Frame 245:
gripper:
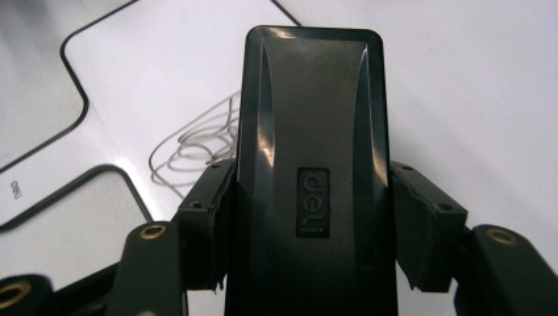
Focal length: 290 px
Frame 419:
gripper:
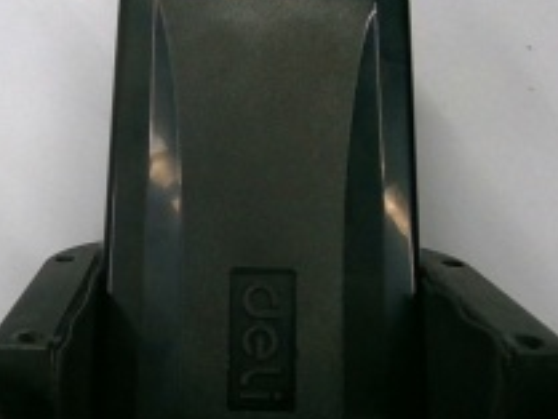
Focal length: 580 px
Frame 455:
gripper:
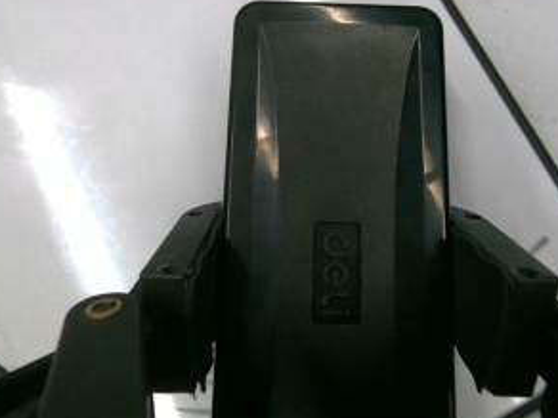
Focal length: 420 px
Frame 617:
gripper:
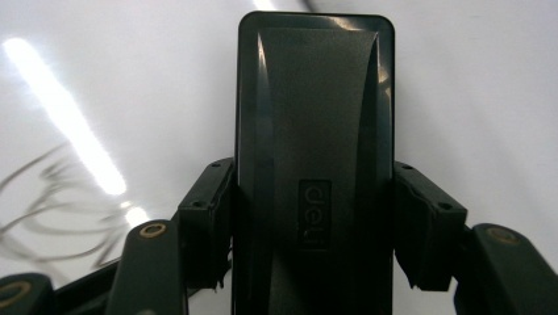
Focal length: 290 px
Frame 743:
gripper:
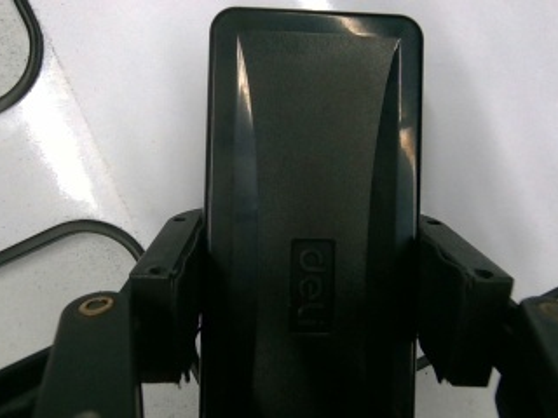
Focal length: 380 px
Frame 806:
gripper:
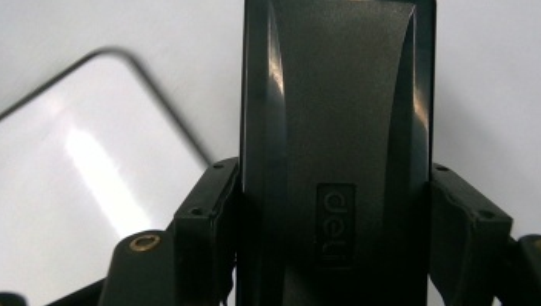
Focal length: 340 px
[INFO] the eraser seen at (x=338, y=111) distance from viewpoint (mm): 75
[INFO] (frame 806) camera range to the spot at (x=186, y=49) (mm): 187
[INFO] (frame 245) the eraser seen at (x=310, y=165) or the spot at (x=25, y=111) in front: eraser seen at (x=310, y=165)
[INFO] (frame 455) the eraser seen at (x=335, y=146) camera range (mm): 81
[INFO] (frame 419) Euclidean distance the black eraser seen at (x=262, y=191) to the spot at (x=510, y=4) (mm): 101
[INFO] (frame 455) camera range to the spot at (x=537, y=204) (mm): 119
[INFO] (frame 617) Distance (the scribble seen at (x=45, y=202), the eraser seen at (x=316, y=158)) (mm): 101
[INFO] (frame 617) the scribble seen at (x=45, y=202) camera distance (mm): 104
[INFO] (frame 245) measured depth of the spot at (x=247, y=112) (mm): 82
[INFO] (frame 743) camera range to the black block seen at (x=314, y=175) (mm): 77
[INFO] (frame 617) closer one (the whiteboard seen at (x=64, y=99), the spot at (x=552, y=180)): whiteboard seen at (x=64, y=99)
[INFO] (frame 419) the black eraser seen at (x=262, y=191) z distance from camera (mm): 81
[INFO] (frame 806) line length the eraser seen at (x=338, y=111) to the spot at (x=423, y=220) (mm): 31
